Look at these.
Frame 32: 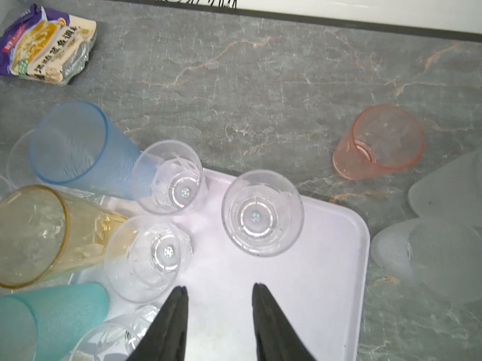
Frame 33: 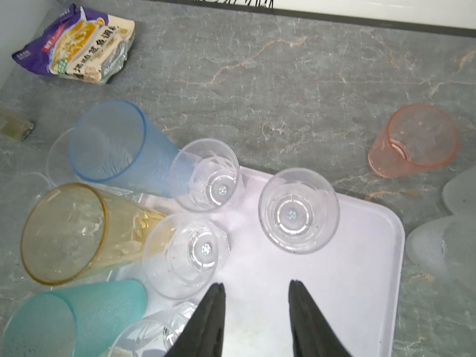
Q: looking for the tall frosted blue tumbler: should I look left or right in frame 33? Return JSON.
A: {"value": "left"}
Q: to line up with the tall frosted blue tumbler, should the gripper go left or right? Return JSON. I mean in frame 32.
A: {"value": "left"}
